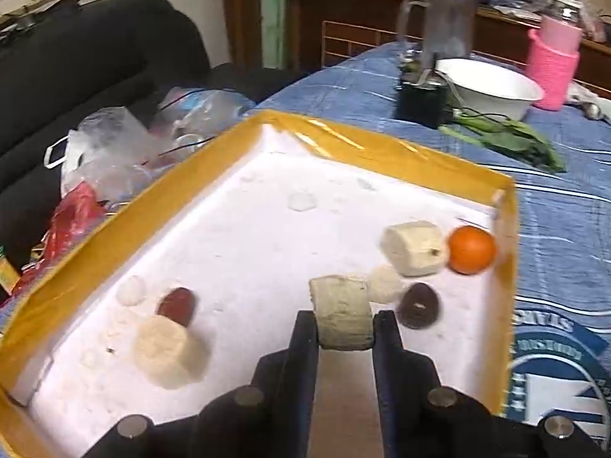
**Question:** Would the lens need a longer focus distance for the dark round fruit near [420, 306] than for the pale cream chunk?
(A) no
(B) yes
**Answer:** (B) yes

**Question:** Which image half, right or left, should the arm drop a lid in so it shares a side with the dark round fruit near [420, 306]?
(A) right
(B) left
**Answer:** (A) right

